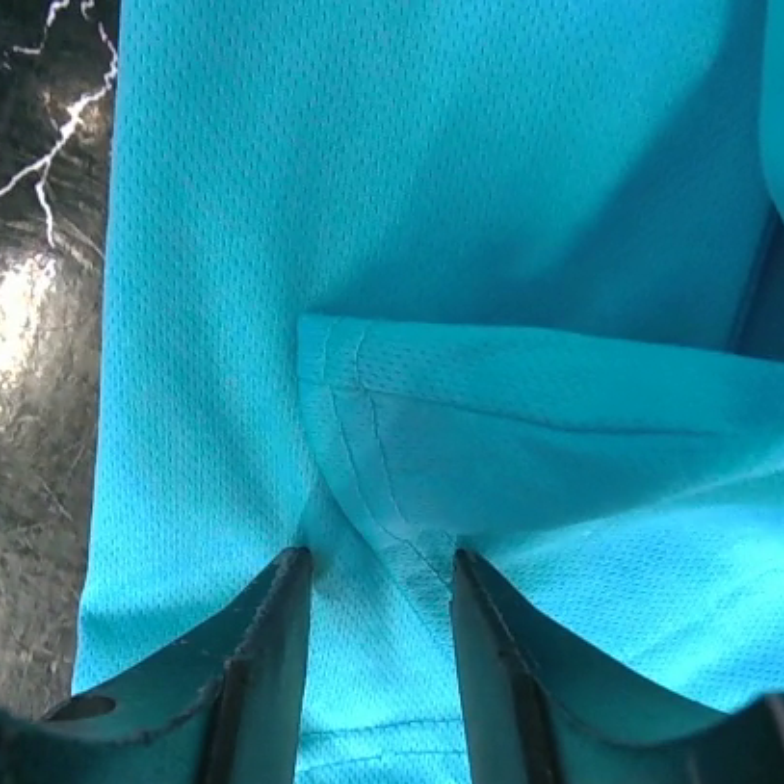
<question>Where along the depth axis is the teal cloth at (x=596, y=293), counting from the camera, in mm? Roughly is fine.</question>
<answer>127 mm</answer>
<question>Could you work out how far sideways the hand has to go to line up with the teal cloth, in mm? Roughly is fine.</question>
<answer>37 mm to the right</answer>
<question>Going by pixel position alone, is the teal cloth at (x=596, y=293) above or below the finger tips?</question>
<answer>above</answer>
